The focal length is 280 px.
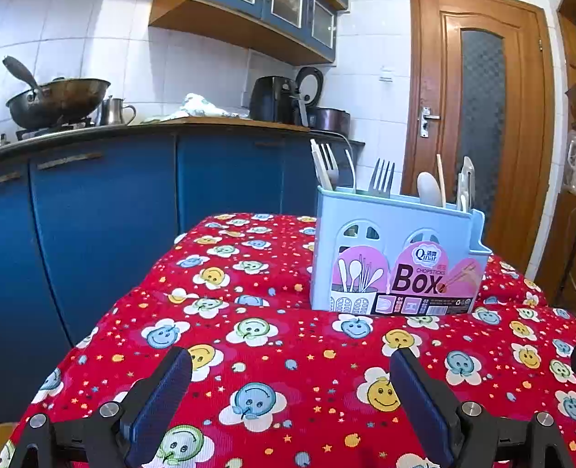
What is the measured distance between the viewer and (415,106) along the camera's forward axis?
1383mm

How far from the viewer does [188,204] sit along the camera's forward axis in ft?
2.463

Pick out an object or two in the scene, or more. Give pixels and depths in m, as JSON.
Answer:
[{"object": "red patterned tablecloth", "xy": [290, 372], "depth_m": 0.176}]

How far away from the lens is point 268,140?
0.961 meters

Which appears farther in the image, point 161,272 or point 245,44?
point 245,44

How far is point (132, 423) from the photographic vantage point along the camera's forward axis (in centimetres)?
5.5

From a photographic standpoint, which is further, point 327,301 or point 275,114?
point 275,114

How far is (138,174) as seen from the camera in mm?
600

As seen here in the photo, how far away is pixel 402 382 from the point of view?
0.299 ft

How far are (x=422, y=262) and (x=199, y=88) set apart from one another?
1339 mm

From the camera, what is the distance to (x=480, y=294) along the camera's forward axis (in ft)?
1.017

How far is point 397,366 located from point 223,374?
4.77 inches

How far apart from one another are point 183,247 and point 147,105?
0.981m

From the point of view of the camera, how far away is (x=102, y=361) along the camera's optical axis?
0.162m

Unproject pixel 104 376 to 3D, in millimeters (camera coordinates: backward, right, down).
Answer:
(-149, -130, 94)

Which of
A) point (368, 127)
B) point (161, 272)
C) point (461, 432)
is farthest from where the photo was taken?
point (368, 127)

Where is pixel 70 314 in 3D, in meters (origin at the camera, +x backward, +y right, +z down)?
(-0.494, -0.507, 0.165)

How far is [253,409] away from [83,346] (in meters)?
0.153
